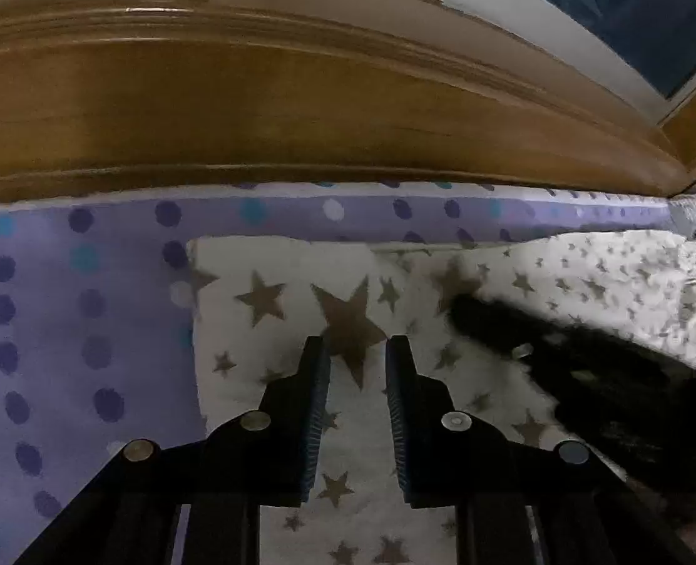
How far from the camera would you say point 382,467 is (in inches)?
5.89

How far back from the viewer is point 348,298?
168mm

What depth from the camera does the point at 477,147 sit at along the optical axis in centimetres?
24.6

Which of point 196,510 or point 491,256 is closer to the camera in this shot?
point 196,510

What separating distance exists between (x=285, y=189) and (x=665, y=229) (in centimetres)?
57.7

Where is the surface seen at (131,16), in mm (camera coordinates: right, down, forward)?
(-88, -103, 106)

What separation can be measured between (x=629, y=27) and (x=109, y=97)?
0.494m

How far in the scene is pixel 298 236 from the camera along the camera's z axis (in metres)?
0.182

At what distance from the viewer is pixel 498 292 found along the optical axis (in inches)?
8.51

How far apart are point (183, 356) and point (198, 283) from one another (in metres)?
0.030

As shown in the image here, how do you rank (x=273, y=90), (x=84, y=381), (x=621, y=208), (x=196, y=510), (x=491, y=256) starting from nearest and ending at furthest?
(x=196, y=510), (x=84, y=381), (x=273, y=90), (x=491, y=256), (x=621, y=208)

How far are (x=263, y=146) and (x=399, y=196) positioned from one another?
83mm

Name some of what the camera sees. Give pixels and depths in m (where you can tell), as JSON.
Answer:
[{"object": "star-print garment", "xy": [298, 302], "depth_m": 0.158}, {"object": "wooden ledge", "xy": [235, 109], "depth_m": 0.162}, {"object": "bed sheet", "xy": [15, 328]}]

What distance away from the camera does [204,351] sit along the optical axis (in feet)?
0.455

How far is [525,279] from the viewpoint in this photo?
233mm

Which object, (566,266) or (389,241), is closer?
(389,241)

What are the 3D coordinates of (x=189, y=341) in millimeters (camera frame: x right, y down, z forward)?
(-63, 25, 143)

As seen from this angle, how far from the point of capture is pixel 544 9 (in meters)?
0.246
